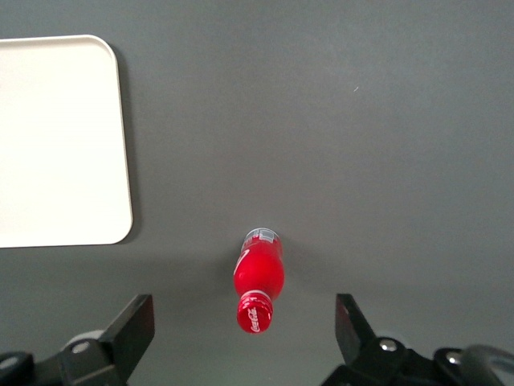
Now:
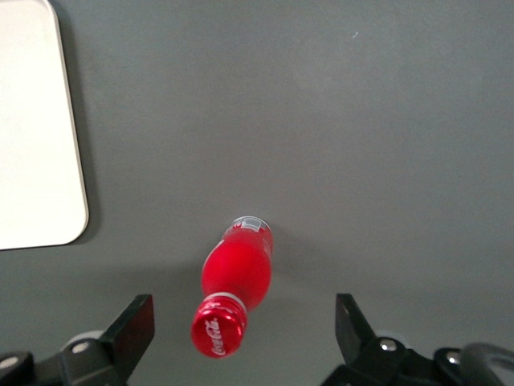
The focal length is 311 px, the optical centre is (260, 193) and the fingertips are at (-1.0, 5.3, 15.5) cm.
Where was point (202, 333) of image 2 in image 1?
[245, 317]
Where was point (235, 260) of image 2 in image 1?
[261, 267]
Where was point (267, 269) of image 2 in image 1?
[282, 273]
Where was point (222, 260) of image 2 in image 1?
[251, 266]
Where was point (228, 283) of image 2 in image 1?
[258, 283]
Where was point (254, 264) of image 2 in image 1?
[273, 269]
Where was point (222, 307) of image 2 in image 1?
[259, 300]
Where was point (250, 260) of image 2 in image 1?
[271, 267]
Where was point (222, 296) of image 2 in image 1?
[257, 293]
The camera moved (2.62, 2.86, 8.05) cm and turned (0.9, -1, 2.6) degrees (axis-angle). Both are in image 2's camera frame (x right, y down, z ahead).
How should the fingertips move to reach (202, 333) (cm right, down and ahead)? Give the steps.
In image 1: (245, 317)
Lens distortion: small
Without the rotation = (245, 317) rotated by (-0.9, 1, -2.6) degrees = (256, 323)
Shift in x = 256 - 202 = 54 px
Pixels from centre = 256 - 260 = -4 px
Depth = (focal length * move right - pixels from centre * move ahead) / shift = (311 * 2.62 - (-4) * 8.05) / 54 = (814.82 - (-32.2)) / 54 = 847.02 / 54 = 15.7 cm
Right of the camera = (x - centre x) * depth / focal length = (202 - 260) * 15.7 / 311 = -2.9 cm
Down from the camera = (y - centre y) * depth / focal length = (333 - 193) * 15.7 / 311 = 7.1 cm
From the fingertips = (right, down, depth) - fingertips = (-2.9, 7.1, 15.7) - (-1.0, 5.3, 15.5) = (-1.9, 1.8, 0.2) cm
Between the fingers? maybe
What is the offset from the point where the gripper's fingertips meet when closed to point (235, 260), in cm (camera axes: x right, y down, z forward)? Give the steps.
In image 1: (261, 267)
Lens distortion: small
Without the rotation = (261, 267) rotated by (-0.9, 1, -2.6) degrees = (270, 272)
Shift in x = 270 - 235 = 35 px
Pixels from centre = 270 - 260 = 10 px
Depth = (focal length * move right - pixels from centre * move ahead) / shift = (311 * 2.62 - 10 * 8.05) / 35 = (814.82 - 80.5) / 35 = 734.32 / 35 = 21.0 cm
Right of the camera = (x - centre x) * depth / focal length = (235 - 260) * 21.0 / 311 = -1.7 cm
Down from the camera = (y - centre y) * depth / focal length = (260 - 193) * 21.0 / 311 = 4.5 cm
From the fingertips = (right, down, depth) - fingertips = (-1.7, 4.5, 21.0) - (-1.0, 5.3, 15.5) = (-0.7, -0.8, 5.5) cm
Between the fingers? no
